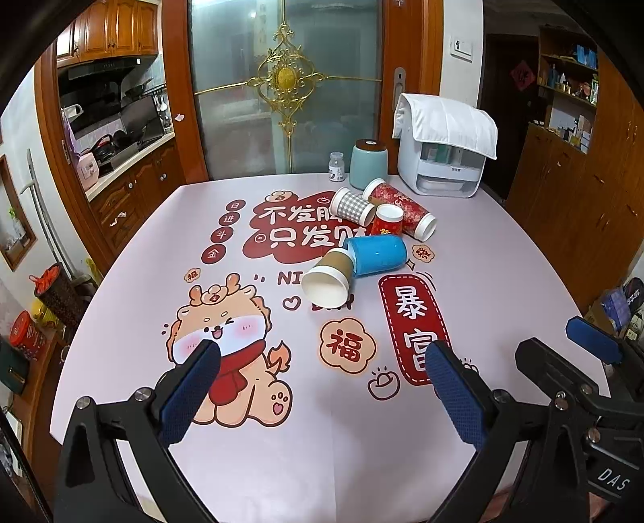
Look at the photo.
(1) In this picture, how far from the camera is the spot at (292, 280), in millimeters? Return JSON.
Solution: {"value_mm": 441}
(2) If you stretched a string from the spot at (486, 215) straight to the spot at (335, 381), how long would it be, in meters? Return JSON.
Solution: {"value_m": 0.666}
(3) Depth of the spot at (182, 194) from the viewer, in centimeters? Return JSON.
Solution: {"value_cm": 73.0}
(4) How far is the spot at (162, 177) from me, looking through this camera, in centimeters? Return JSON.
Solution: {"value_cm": 162.7}
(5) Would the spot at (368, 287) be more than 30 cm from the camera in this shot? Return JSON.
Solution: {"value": true}
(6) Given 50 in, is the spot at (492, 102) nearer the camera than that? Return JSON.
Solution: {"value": false}
